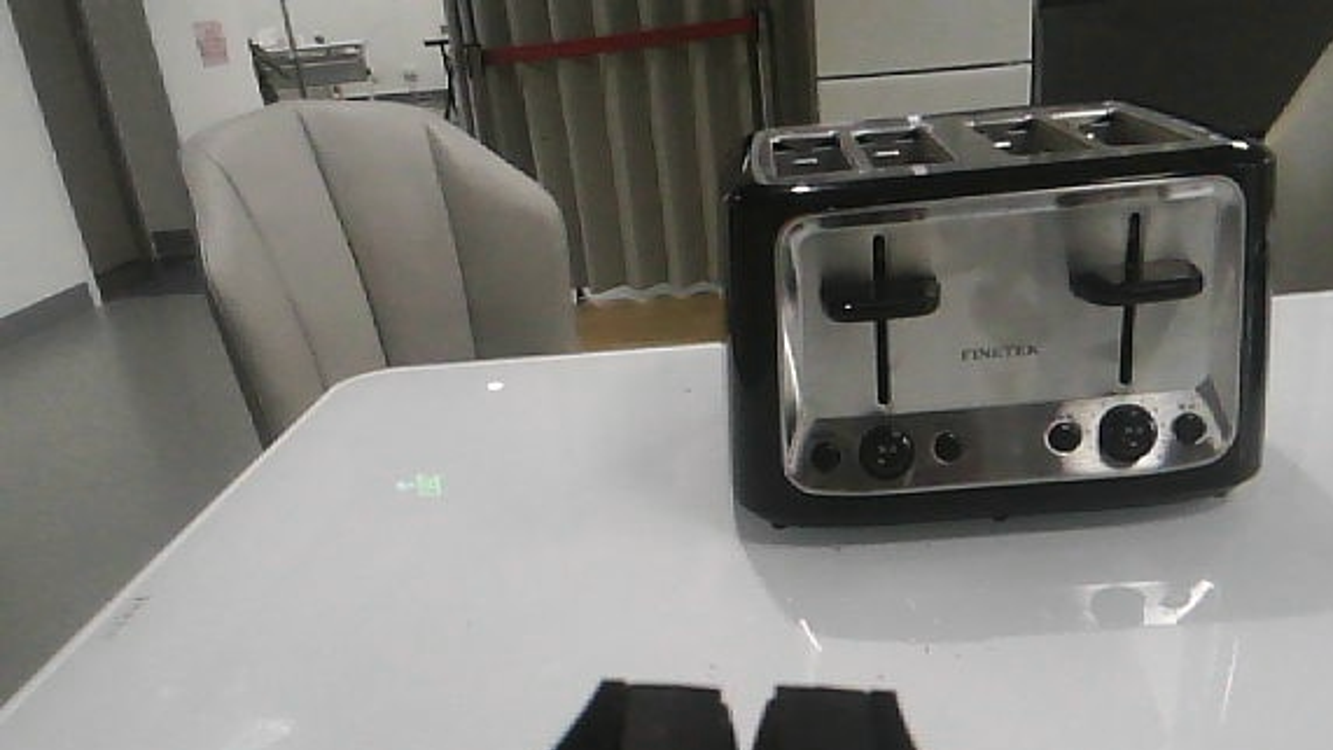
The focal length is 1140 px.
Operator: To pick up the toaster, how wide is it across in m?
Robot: Maybe 0.248 m.
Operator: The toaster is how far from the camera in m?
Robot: 0.530 m or so.
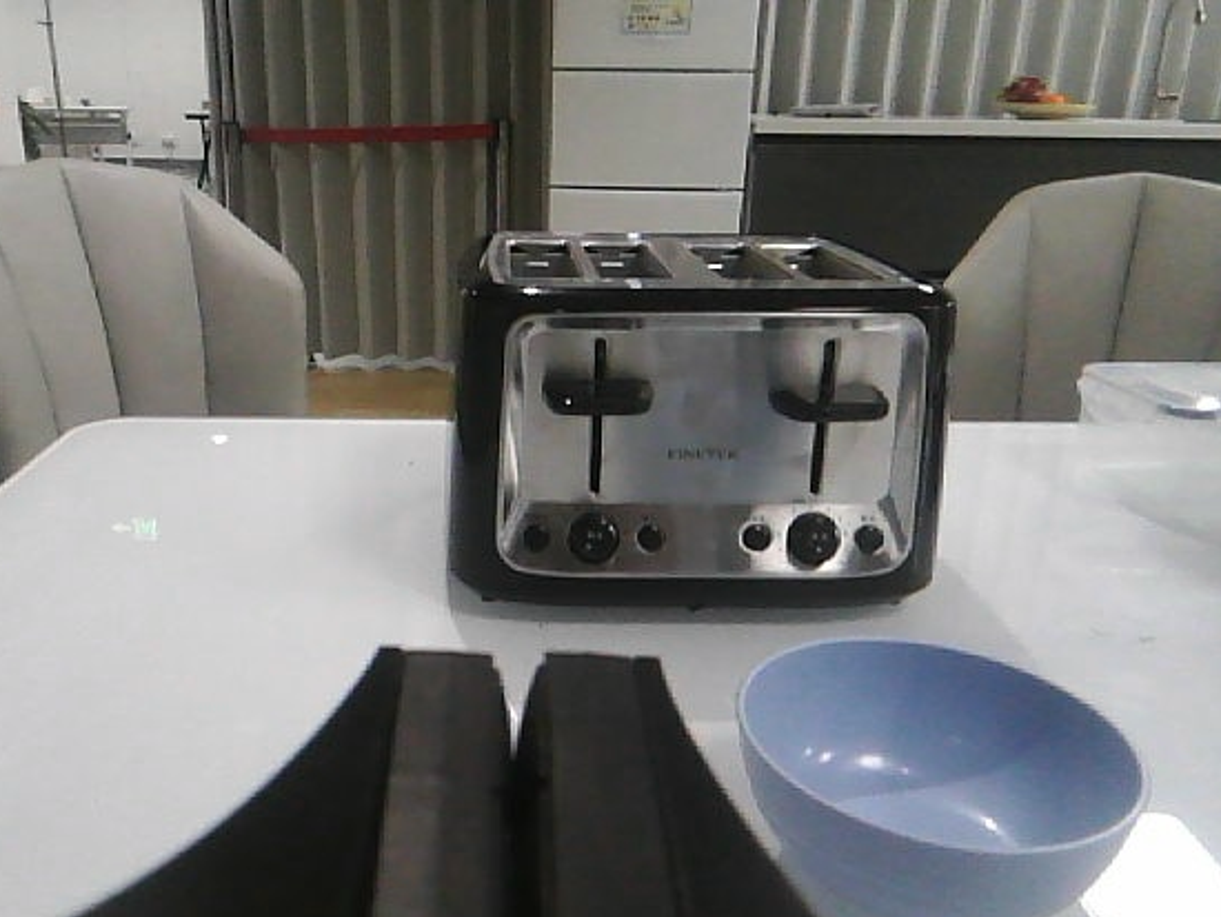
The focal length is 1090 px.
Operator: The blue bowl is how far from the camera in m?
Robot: 0.432 m or so.
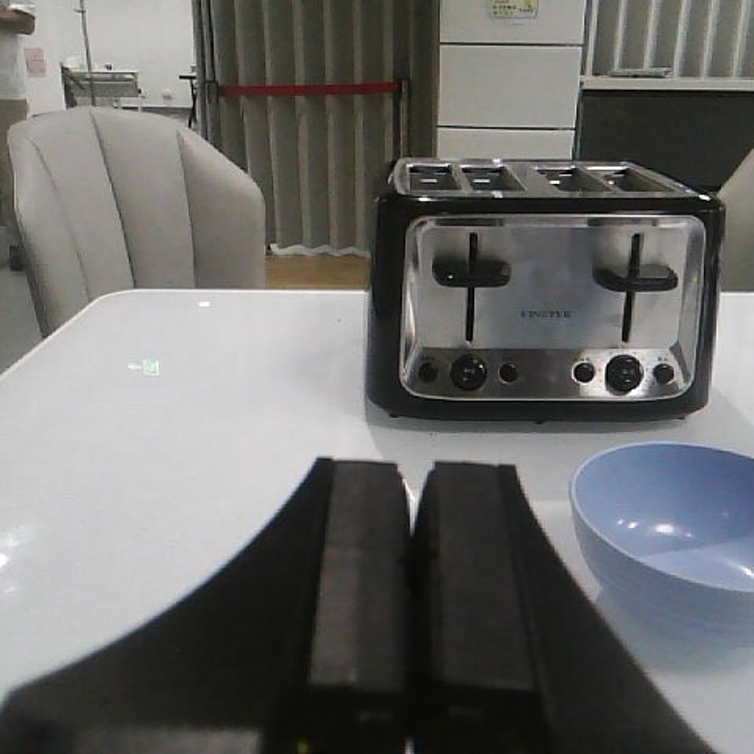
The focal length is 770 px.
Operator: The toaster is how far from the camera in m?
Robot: 0.550 m or so.
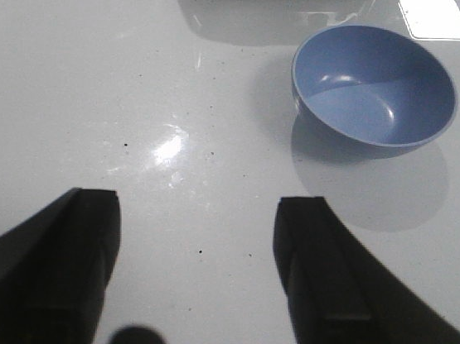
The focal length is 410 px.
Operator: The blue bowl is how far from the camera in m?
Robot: 0.396 m or so.
